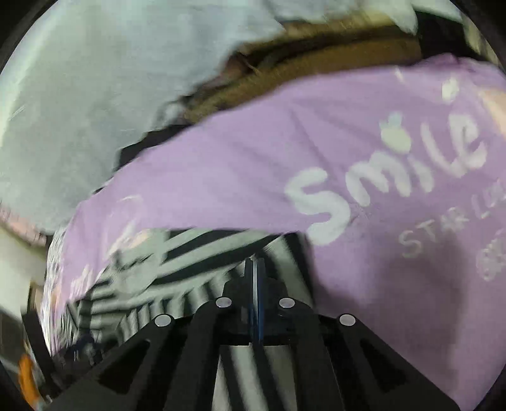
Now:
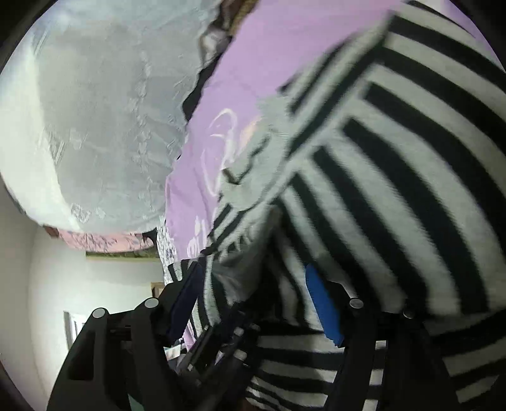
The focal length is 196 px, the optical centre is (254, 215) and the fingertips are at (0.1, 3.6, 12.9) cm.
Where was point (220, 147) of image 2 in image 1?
[123, 224]
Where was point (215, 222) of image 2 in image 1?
[97, 285]
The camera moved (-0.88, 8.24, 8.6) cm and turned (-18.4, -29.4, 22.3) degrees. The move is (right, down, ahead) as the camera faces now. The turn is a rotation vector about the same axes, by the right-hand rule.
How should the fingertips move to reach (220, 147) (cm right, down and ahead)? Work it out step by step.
Match in image 1: (123, 224)
Lens distortion: too large to triangulate
Estimated depth ≈ 32.1 cm
Right of the camera ≈ -5.8 cm
Down from the camera ≈ -11.6 cm
Offset = (right, down, depth) - fingertips = (-5.8, -11.6, 32.1) - (0.1, 3.6, 12.9) = (-5.9, -15.2, 19.2) cm
Between the fingers? no
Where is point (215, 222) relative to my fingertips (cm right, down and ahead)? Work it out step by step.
Match in image 1: (97, 285)
Lens distortion: too large to triangulate
Estimated depth ≈ 31.4 cm
Right of the camera = (x - centre x) · depth / focal length = (215 - 254) · 31.4 / 196 = -6.2 cm
Down from the camera = (y - centre y) · depth / focal length = (222 - 215) · 31.4 / 196 = 1.1 cm
Offset = (right, down, depth) - fingertips = (-6.2, 1.1, 31.4) - (0.1, 3.6, 12.9) = (-6.3, -2.5, 18.5) cm
Between the fingers? no
